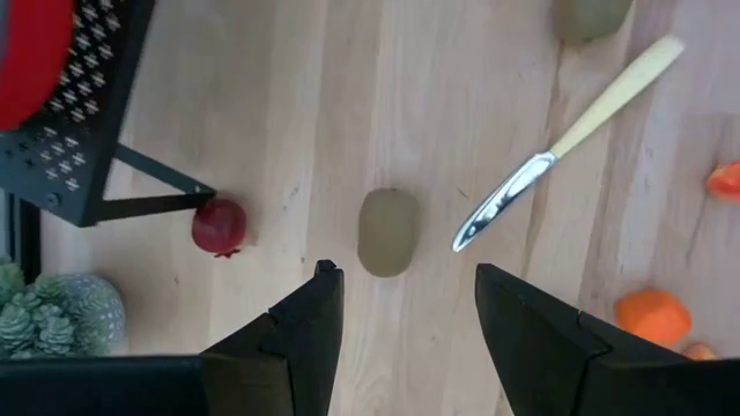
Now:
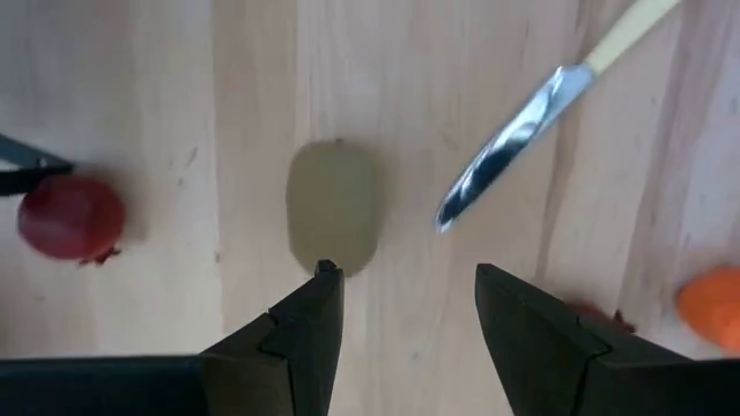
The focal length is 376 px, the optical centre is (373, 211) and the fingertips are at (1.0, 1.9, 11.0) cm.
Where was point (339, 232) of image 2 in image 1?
[390, 246]
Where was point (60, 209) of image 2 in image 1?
[215, 220]
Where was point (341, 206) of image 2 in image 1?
[393, 230]
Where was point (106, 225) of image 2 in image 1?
[239, 232]
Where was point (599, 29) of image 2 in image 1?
[561, 129]
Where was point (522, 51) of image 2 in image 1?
[511, 141]
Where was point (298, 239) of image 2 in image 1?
[363, 251]
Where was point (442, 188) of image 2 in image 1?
[457, 224]
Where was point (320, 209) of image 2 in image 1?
[380, 231]
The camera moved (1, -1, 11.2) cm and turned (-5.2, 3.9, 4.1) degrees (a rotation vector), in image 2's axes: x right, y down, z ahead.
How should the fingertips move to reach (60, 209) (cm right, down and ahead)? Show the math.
Match in image 1: (215, 220)
Lens distortion: small
Without the rotation = (215, 220) rotated by (5.2, -3.9, -4.1) degrees = (184, 198)
Disparity in x = 184 − 60 = 124 px
Pixels from centre = 184 − 373 = -189 px
Depth = (focal length × move right − pixels from centre × move ahead) / disparity = (376 × 1 − (-189) × 11.2) / 124 = (376 − (-2116.8)) / 124 = 2492.8 / 124 = 20.1 cm
Right of the camera ≈ -17.0 cm
Down from the camera ≈ -0.1 cm
From the fingertips = (right, down, depth) − fingertips = (-17.0, -0.1, 20.1) − (1.0, 1.9, 11.0) = (-18.0, -2.0, 9.1) cm
If I closed now, would that point be between the fingertips? no
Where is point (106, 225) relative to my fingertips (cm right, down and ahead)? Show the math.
Match in image 1: (239, 232)
Lens distortion: small
Without the rotation = (239, 232) rotated by (5.2, -3.9, -4.1) degrees = (210, 209)
Disparity in x = 210 − 106 = 104 px
Pixels from centre = 210 − 373 = -163 px
Depth = (focal length × move right − pixels from centre × move ahead) / disparity = (376 × 1 − (-163) × 11.2) / 104 = (376 − (-1825.6)) / 104 = 2201.6 / 104 = 21.2 cm
Right of the camera = (x − centre x) × depth / focal length = (106 − 373) × 21.2 / 376 = -15.1 cm
Down from the camera = (y − centre y) × depth / focal length = (225 − 211) × 21.2 / 376 = 0.8 cm
From the fingertips = (right, down, depth) − fingertips = (-15.1, 0.8, 21.2) − (1.0, 1.9, 11.0) = (-16.1, -1.1, 10.2) cm
If I closed now, would that point be between the fingertips? no
